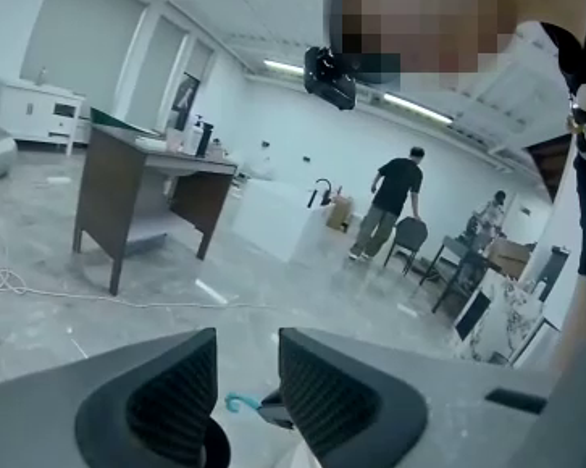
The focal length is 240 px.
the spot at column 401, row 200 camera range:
2.99 m
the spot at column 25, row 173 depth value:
1.31 m
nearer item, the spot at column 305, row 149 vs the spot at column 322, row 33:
the spot at column 322, row 33
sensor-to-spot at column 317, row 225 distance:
2.62 m
